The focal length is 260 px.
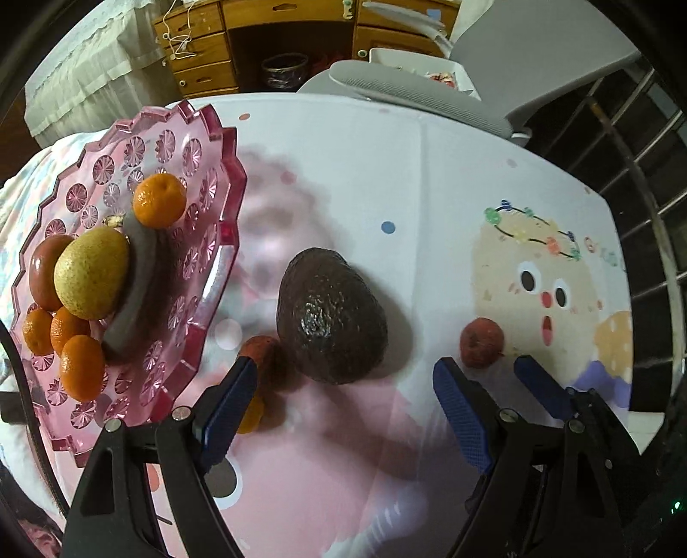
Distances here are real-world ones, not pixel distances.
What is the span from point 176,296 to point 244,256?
5.7 centimetres

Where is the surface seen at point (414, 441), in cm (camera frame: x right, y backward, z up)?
(4.7, -15.0, -9.8)

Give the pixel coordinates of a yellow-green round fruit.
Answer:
(91,273)

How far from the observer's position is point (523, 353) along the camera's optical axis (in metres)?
0.167

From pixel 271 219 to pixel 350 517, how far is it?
223 millimetres

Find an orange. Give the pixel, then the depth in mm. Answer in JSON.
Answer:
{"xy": [253, 414], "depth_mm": 134}

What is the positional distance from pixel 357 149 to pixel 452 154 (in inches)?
3.69

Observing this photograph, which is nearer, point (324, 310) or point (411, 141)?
point (324, 310)

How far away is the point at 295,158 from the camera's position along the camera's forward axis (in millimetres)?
207

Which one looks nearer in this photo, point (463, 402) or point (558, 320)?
point (463, 402)

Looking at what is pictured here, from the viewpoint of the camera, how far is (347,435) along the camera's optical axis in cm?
15.0

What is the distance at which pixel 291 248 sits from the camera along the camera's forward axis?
0.601 ft

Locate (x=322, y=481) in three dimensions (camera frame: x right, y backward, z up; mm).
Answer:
(-13, -140, -124)

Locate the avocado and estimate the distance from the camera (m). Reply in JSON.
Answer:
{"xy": [331, 315], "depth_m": 0.121}

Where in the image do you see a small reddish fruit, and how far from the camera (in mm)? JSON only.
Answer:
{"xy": [263, 349], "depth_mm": 141}

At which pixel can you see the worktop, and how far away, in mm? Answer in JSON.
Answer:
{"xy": [343, 163], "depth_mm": 207}

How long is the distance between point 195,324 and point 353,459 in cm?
12.6

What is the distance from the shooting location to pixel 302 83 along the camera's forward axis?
1.013m

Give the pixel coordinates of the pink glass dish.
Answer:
(214,240)

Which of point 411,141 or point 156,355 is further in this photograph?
point 411,141

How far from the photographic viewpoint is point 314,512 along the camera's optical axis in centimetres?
13.3

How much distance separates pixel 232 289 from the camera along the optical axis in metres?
0.174

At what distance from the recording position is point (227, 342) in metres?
0.164
